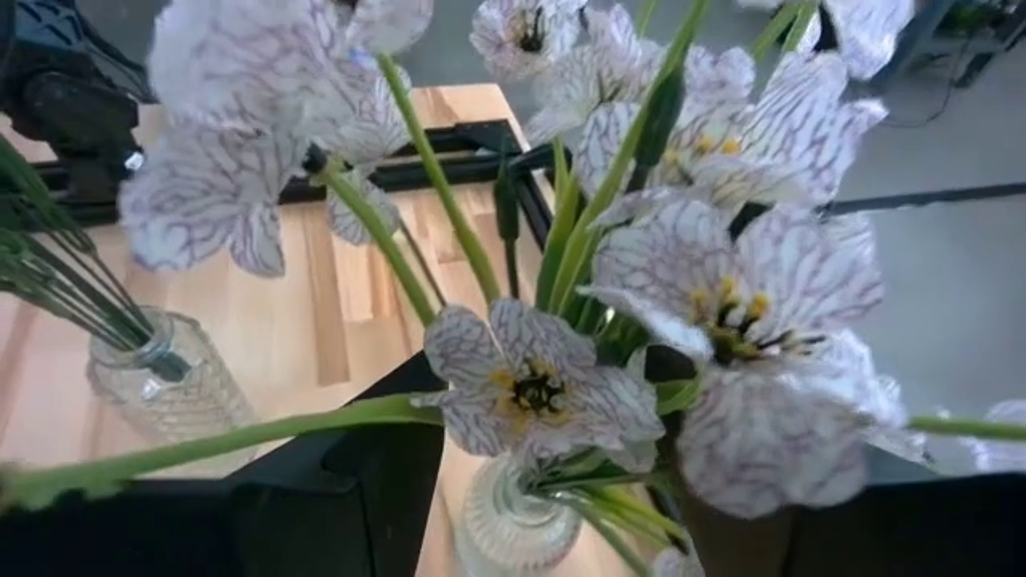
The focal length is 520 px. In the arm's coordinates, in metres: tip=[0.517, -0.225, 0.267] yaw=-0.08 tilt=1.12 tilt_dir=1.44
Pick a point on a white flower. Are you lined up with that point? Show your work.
White flower: at (539, 406)
Spot straight below the gripper: (561, 371)
Offset right in the picture ≈ -0.008 m
Offset up in the picture ≈ -0.018 m
Picture right, in the arm's axes = (cos(yaw), sin(yaw)) = (cos(-0.08), sin(-0.08)) = (0.997, -0.080)
Picture up, in the arm's axes = (-sin(yaw), cos(yaw)) = (0.080, 0.997)
Move = offset right · picture right + offset up · picture up = -0.008 · (0.997, -0.080) + (-0.018) · (0.080, 0.997) = (-0.009, -0.017) m
Target = tip + move = (0.517, -0.225) + (-0.009, -0.017) = (0.508, -0.242) m
Length of the move = √((-0.009)² + (-0.017)²) = 0.019 m
Lined up (within 0.02 m)? 0.019 < 0.02, so yes
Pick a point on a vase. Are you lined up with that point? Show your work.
Vase: at (165, 383)
Spot straight below the gripper: (561, 371)
Offset right in the picture ≈ -0.166 m
Offset up in the picture ≈ 0.078 m (measured parallel to the ground, though from here the point appears below the landing spot)
Picture right, in the arm's axes = (cos(yaw), sin(yaw)) = (cos(-0.08), sin(-0.08)) = (0.997, -0.080)
Picture up, in the arm's axes = (-sin(yaw), cos(yaw)) = (0.080, 0.997)
Move = offset right · picture right + offset up · picture up = -0.166 · (0.997, -0.080) + 0.078 · (0.080, 0.997) = (-0.159, 0.091) m
Target = tip + move = (0.517, -0.225) + (-0.159, 0.091) = (0.358, -0.134) m
Length of the move = √((-0.159)² + 0.091²) = 0.183 m
Lined up (within 0.02 m)? 0.183 ≥ 0.02, so no
